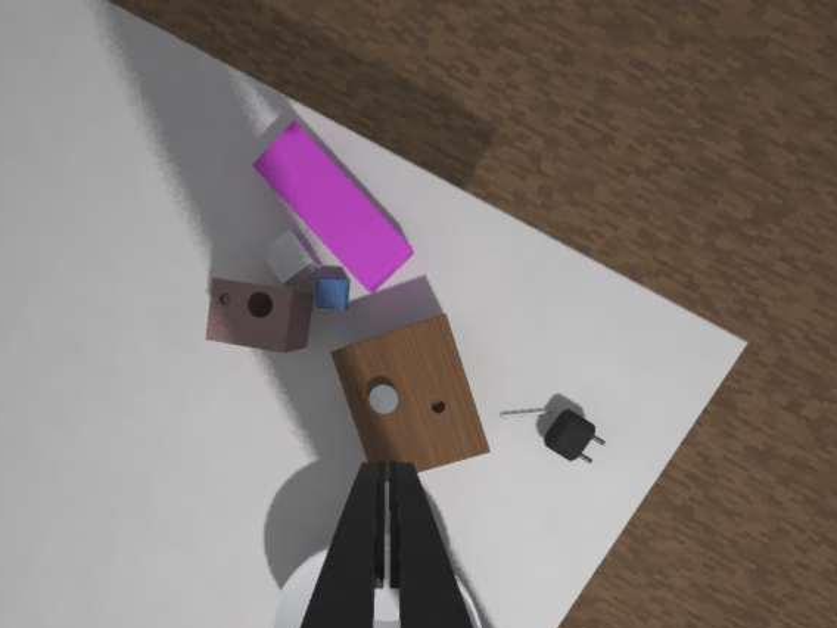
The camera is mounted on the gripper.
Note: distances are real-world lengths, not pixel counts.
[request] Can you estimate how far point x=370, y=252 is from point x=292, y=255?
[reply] approximately 66 millimetres
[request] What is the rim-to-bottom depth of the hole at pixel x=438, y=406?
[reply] approximately 8 millimetres
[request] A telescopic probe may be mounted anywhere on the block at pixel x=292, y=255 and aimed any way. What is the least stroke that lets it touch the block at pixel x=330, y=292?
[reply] approximately 9 millimetres
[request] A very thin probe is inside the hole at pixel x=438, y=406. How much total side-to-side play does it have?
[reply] approximately 11 millimetres
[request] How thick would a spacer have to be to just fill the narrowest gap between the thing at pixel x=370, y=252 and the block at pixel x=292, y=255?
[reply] approximately 12 millimetres
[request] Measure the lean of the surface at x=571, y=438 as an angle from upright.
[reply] approximately 89°
